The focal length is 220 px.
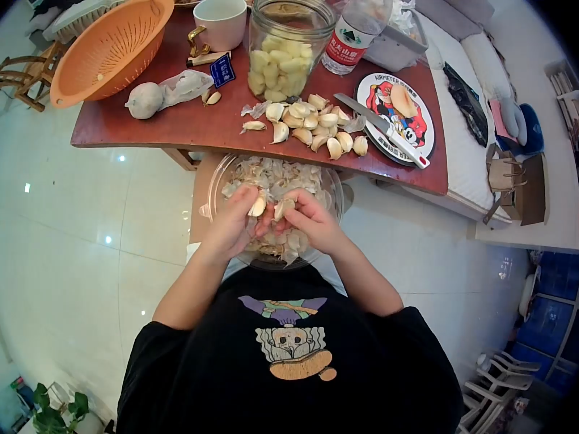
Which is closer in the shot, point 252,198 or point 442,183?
point 252,198

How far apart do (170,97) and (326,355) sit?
0.42m

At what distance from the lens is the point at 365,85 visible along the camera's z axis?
1.097 feet

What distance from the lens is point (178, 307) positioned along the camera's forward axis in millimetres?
287

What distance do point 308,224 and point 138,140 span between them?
0.974 feet

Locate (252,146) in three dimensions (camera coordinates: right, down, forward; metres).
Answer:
(-0.054, -0.105, 0.316)

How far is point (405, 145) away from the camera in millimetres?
338

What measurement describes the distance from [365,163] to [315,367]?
0.31 meters

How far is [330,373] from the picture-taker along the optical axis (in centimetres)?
17.9

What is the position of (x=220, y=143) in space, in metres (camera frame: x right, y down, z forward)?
(-0.100, -0.111, 0.306)

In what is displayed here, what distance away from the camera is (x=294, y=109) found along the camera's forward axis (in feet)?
0.97

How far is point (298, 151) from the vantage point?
32.8cm

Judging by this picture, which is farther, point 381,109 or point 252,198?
point 381,109

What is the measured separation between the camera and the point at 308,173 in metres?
0.40

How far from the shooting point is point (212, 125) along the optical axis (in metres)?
0.30

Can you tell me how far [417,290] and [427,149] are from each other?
1.22 metres

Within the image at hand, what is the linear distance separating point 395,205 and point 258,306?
1.01 metres

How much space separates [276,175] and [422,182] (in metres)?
0.29

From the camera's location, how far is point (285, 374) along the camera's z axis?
0.18 metres

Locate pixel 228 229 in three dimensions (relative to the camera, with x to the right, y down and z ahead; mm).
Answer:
(-84, 18, 301)
